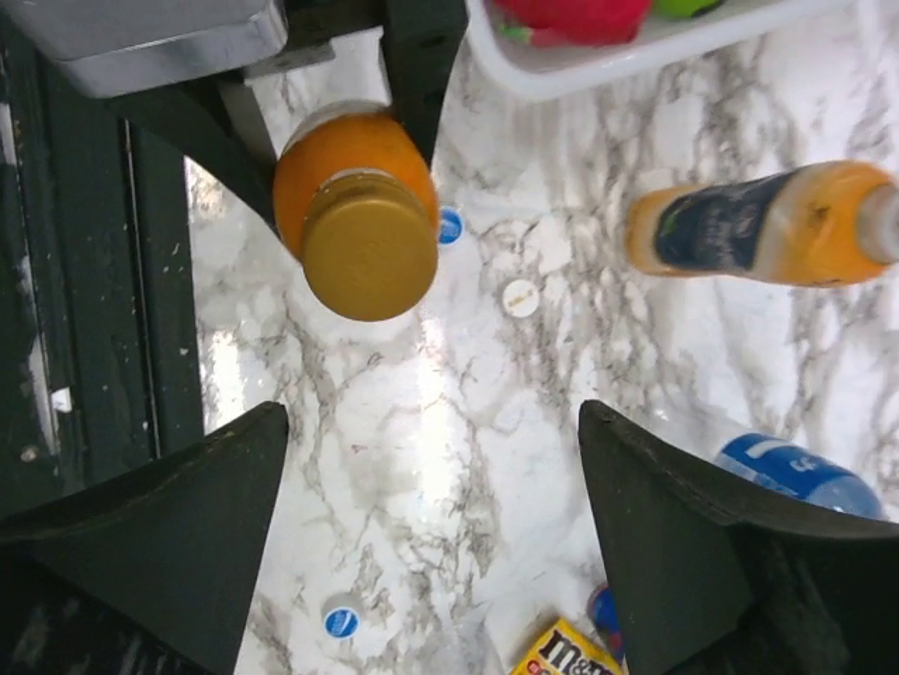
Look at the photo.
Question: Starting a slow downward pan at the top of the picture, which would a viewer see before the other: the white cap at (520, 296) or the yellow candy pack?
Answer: the white cap

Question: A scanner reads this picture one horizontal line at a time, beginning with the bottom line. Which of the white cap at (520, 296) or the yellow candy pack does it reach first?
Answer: the yellow candy pack

